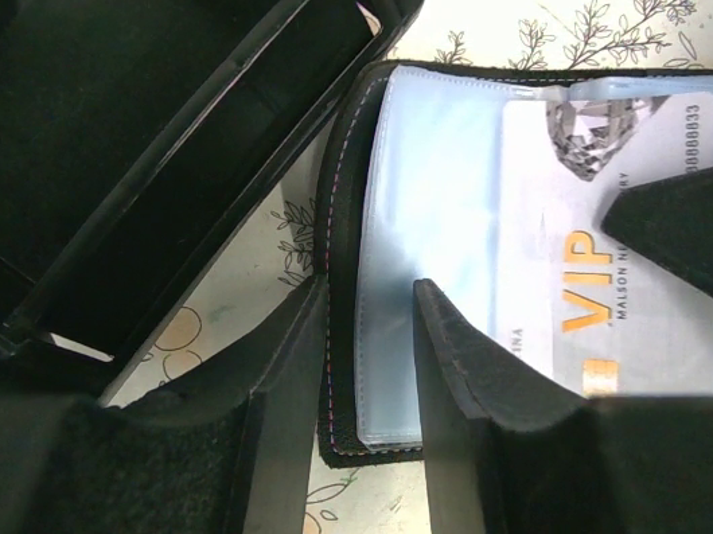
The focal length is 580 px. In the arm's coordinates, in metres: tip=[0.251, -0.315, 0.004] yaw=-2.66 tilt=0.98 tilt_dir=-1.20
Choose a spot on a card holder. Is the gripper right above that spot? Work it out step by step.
Card holder: pixel (346, 453)
Where the gripper would land: (370, 291)
Offset right in the picture ≈ -0.007 m
Offset up in the picture ≈ -0.041 m
Picture right, in the arm's axes = (cos(yaw), sin(yaw)) = (cos(-2.66), sin(-2.66)) = (-0.886, -0.463)
Picture up, in the arm's axes = (-sin(yaw), cos(yaw)) = (0.463, -0.886)
Move = offset right · picture right + offset up · picture up = -0.007 · (-0.886, -0.463) + (-0.041) · (0.463, -0.886) = (-0.013, 0.040) m
Goal = tip + move = (0.251, -0.315) + (-0.013, 0.040) = (0.238, -0.275) m
Distance to move = √((-0.013)² + 0.040²) = 0.042 m
Lined up (within 0.02 m)? 0.042 ≥ 0.02, so no
